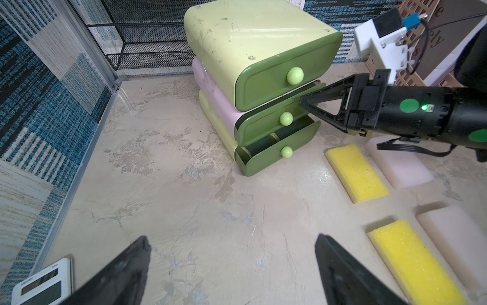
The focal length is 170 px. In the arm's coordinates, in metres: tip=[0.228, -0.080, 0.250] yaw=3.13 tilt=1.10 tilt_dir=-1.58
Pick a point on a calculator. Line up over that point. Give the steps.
Calculator: pixel (41, 283)
Where the gripper would land: (235, 269)
Offset right in the picture ≈ -0.308 m
Offset up in the picture ≈ -0.019 m
Picture right, in the arm's axes = (cos(yaw), sin(yaw)) = (cos(3.13), sin(3.13)) = (-1.000, 0.012)
Picture up, in the arm's axes = (-sin(yaw), cos(yaw)) = (-0.012, -1.000)
Move = offset right · picture right + offset up · picture up = -0.308 · (-1.000, 0.012) + (-0.019) · (-0.012, -1.000) = (0.308, 0.015) m
Goal = tip + move = (0.228, -0.080) + (0.308, 0.015) = (0.536, -0.065) m
Distance to move = √(0.308² + 0.015²) = 0.308 m
Lined up before the move (within 0.02 m)? 0.308 ≥ 0.02, so no
